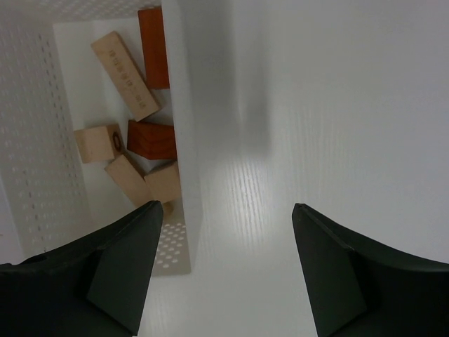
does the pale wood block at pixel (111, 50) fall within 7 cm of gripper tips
No.
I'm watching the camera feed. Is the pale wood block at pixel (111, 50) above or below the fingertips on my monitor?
Above.
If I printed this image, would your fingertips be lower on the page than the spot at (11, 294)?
No.
